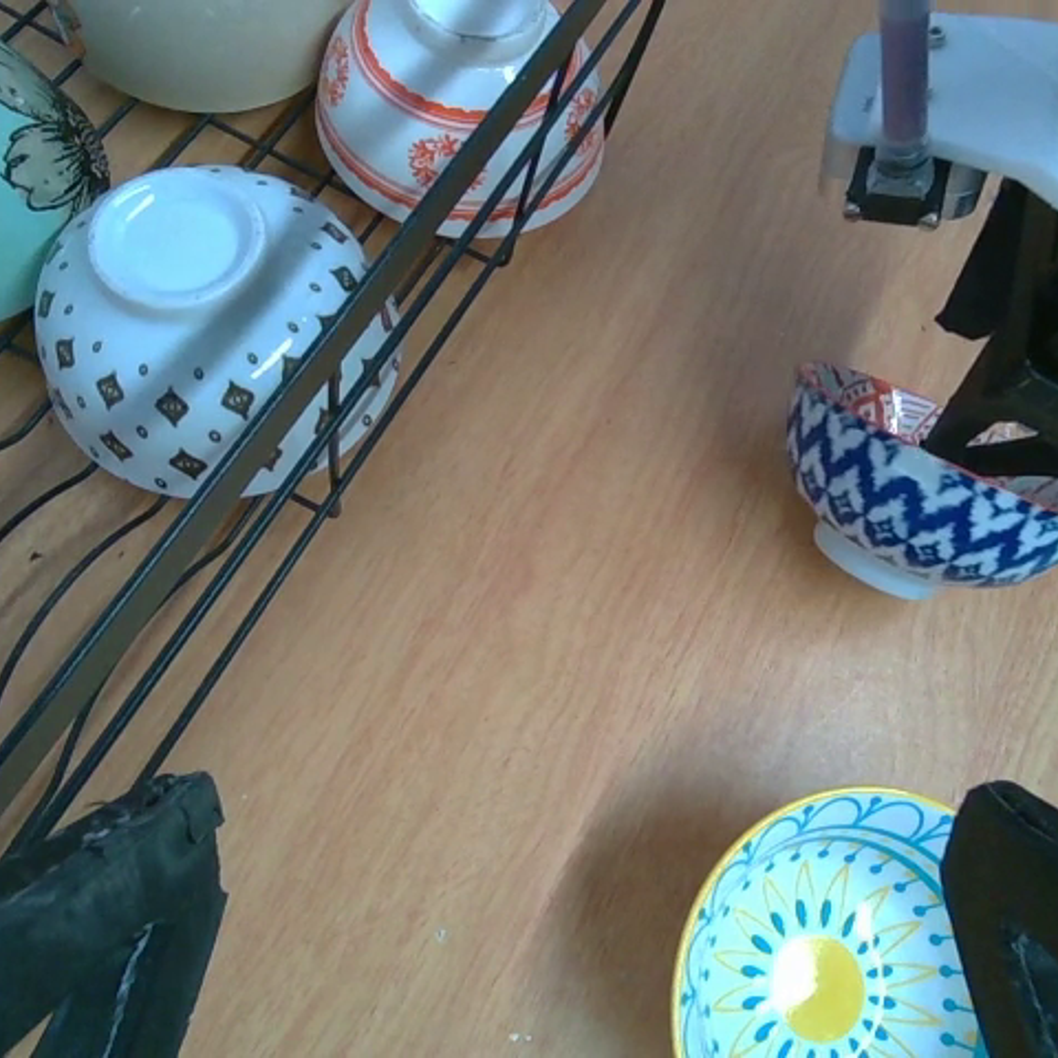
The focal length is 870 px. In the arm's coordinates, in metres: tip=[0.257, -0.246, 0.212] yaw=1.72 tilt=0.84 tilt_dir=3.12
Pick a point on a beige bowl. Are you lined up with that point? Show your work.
Beige bowl: pixel (203, 56)
Going straight down, the gripper lands at: (466, 847)
Offset right in the picture ≈ -0.115 m
Offset up in the picture ≈ 0.264 m
Picture right, in the arm's axes = (cos(yaw), sin(yaw)) = (cos(1.72), sin(1.72)) = (-0.149, 0.989)
Picture up, in the arm's axes = (-sin(yaw), cos(yaw)) = (-0.989, -0.149)
Move = offset right · picture right + offset up · picture up = -0.115 · (-0.149, 0.989) + 0.264 · (-0.989, -0.149) = (-0.244, -0.153) m
Goal = tip + move = (0.257, -0.246) + (-0.244, -0.153) = (0.013, -0.399) m
Distance to move = √((-0.244)² + (-0.153)²) = 0.288 m
Lined up (within 0.02 m)? 0.288 ≥ 0.02, so no
